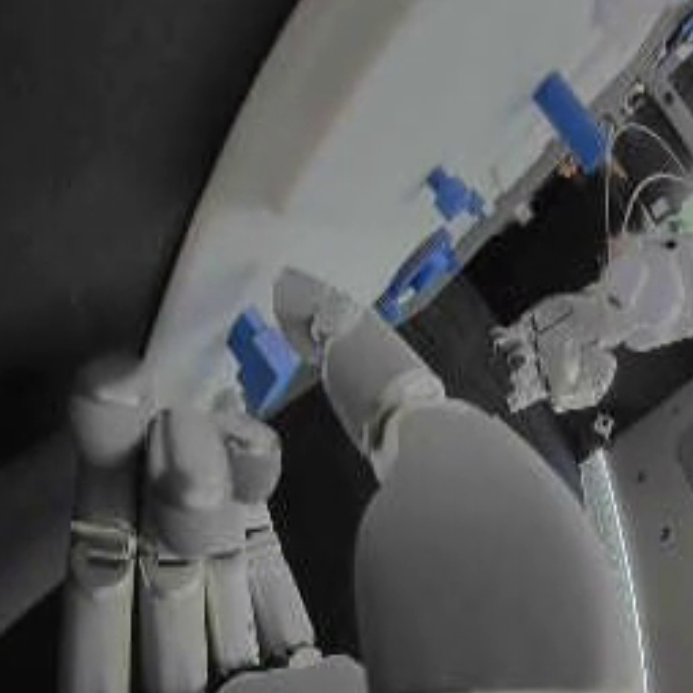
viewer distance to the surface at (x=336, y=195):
9.2cm.
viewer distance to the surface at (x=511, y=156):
23.4cm.
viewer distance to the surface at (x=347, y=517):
75.9cm.
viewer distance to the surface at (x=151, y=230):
7.7cm.
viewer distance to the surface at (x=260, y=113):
7.2cm.
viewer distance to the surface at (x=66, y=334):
7.3cm.
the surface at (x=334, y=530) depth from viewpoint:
71.7cm.
